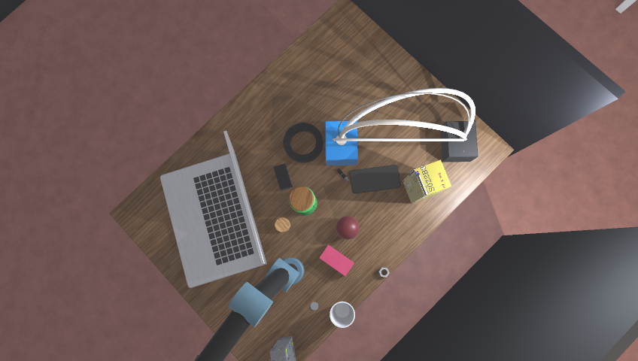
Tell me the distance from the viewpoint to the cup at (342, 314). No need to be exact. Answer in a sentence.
The z-distance from the camera to the cup at (342, 314) is 120cm.
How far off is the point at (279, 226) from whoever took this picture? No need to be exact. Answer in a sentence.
Seen from the camera, the point at (279, 226) lies at a depth of 122cm.
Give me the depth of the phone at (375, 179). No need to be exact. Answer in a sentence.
The phone at (375, 179) has a depth from the camera of 125cm.
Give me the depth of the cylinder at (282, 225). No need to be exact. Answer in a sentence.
From where the picture was taken, the cylinder at (282, 225) is about 122cm away.
